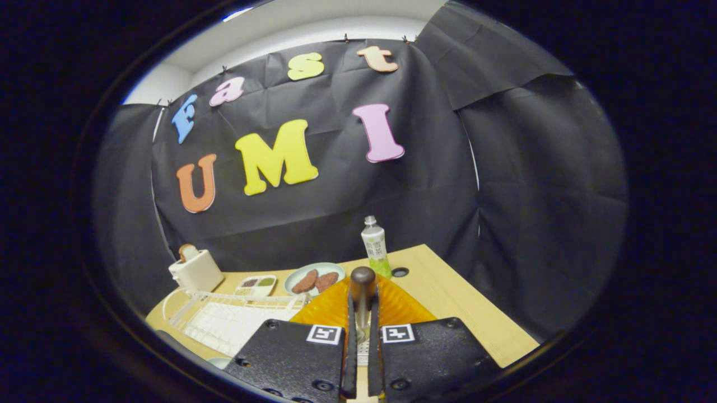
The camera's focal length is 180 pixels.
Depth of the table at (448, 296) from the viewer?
approx. 32.6 centimetres
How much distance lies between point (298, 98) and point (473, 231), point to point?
approx. 116.0 centimetres
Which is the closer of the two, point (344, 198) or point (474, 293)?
point (474, 293)
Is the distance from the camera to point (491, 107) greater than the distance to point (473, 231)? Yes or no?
no
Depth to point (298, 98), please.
approx. 66.5 centimetres
